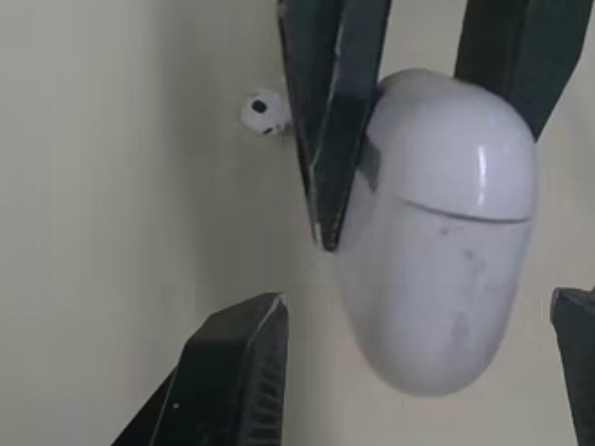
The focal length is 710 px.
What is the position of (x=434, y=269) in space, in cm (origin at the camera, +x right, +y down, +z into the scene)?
(1.6, 0.5, 8.0)

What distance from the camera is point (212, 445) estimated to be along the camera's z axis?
0.07 m

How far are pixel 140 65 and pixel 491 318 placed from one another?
18.1cm

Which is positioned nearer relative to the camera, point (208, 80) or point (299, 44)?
point (299, 44)

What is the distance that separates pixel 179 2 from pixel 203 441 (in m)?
0.21

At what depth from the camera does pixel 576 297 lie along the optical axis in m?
0.08

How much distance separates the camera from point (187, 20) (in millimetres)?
246

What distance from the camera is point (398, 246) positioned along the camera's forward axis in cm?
8.1

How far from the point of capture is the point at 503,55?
0.11m

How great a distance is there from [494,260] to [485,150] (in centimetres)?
1.3

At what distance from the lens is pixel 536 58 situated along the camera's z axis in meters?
0.11

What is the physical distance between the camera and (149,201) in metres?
0.21

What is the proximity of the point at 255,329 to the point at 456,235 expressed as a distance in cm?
2.4

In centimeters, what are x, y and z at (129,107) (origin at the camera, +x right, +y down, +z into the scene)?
(-5.1, -3.6, 22.7)

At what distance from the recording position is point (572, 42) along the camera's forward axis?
107 mm

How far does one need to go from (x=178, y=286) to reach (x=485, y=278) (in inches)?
5.08

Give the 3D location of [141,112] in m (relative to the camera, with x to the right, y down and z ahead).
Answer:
(-0.047, -0.034, 0.226)

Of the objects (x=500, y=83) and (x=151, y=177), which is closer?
(x=500, y=83)

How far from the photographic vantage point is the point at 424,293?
80 millimetres

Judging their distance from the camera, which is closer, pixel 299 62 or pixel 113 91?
pixel 299 62
